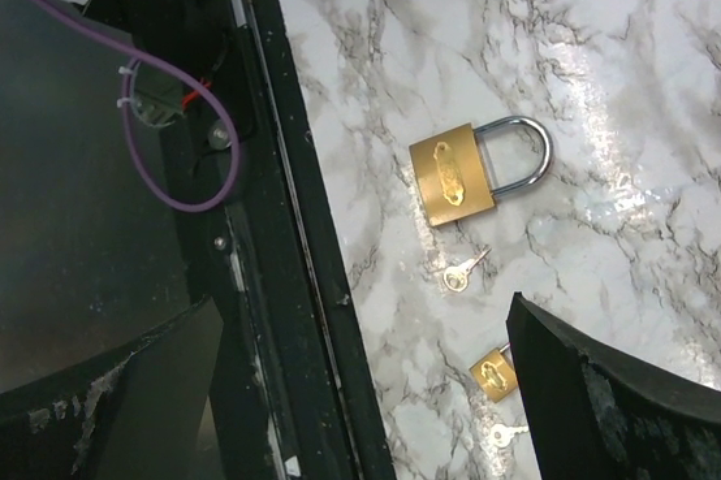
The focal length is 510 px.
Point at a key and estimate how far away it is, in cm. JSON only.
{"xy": [456, 276], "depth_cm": 38.4}
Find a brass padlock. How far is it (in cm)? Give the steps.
Location: (493, 373)
Edge pixels: (486, 354), (513, 389)
Size in pixels = √((513 − 486)² + (389 − 354)²) = 44 px
Real size ≈ 3.0 cm
Depth = focal length × real size ÷ size in pixels = 510 × 3.0 ÷ 44 = 34.8 cm
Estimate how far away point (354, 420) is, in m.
0.410
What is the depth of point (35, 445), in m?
0.070
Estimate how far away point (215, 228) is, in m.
0.470
